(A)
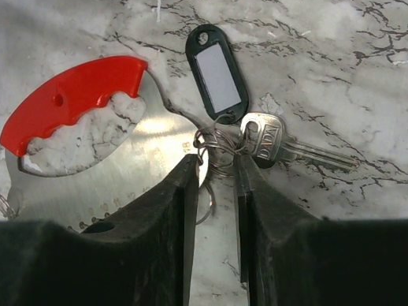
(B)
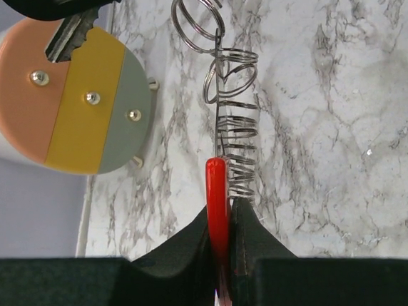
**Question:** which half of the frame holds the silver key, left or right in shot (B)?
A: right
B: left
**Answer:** B

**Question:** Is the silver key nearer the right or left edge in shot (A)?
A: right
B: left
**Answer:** A

